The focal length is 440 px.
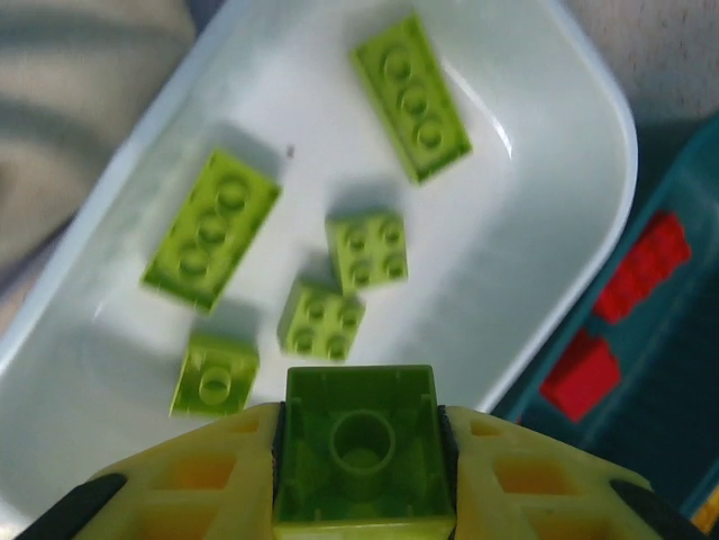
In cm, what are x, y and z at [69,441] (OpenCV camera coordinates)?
(-11.0, 6.5, 16.3)

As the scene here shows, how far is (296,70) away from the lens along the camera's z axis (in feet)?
0.59

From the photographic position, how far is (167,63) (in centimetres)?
15.2

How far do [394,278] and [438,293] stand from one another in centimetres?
4.0

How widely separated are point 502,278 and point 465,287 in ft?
0.07

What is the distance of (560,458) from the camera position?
68mm

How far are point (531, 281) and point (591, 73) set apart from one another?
0.282ft

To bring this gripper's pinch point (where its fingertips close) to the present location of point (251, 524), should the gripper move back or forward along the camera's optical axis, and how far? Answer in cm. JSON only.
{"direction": "back", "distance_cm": 2.9}

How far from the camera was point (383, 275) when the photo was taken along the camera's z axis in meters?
0.20

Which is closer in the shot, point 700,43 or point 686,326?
point 700,43

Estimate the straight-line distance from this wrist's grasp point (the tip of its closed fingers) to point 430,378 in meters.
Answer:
0.02

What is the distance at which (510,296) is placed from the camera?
201 mm

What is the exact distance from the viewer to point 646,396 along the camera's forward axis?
11.57 inches

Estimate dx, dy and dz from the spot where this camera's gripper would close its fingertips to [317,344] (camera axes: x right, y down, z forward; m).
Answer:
(-0.020, 0.000, 0.107)

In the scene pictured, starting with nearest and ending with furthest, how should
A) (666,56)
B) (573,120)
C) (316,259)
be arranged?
(573,120) → (316,259) → (666,56)

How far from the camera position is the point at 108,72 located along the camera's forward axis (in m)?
0.14

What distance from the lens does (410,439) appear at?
83mm

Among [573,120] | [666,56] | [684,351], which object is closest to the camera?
[573,120]

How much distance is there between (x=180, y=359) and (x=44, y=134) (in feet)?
0.36

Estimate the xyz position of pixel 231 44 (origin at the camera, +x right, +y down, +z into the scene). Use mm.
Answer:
(-47, -83, 160)

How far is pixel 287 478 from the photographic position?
0.242 ft

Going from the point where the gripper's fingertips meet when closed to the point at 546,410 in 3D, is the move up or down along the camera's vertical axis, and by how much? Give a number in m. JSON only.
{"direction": "down", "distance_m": 0.058}

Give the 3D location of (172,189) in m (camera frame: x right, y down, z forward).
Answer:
(-0.078, -0.033, 0.182)

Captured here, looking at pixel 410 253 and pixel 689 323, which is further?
pixel 689 323

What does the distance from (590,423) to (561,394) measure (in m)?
0.09

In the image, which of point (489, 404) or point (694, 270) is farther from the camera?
point (694, 270)

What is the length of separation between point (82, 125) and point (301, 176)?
8.4 centimetres
